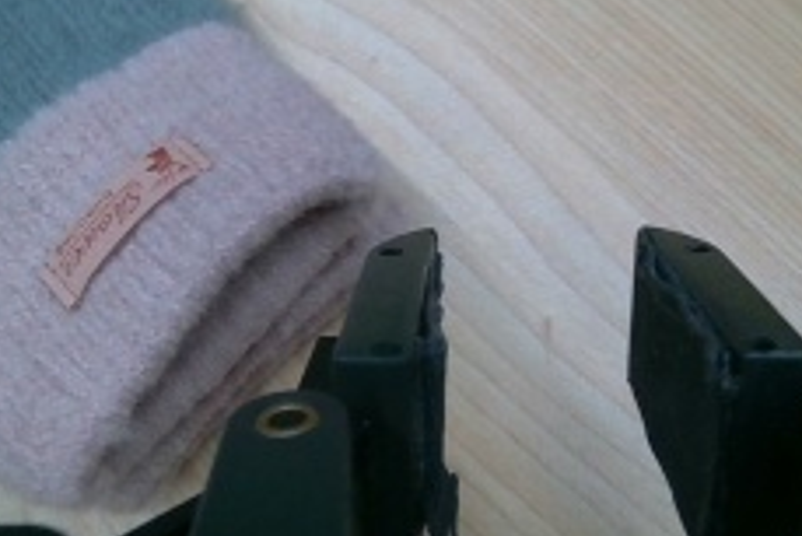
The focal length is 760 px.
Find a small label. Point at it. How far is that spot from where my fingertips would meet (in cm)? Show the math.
Where the fingertips would meet: at (531, 282), depth ≈ 11.2 cm
Small label: at (127, 218), depth ≈ 12.2 cm
Forward = object depth - fingertip depth = 12.2 - 11.2 = 1.0 cm
Right of the fingertips ≈ -6.4 cm
Down from the fingertips ≈ -1.0 cm
Total distance = √(forward² + right² + down²) = √(1.0² + (-6.4)² + (-1.0)²) = 6.6 cm
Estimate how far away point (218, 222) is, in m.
0.12
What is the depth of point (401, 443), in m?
0.07
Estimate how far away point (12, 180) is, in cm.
13.0
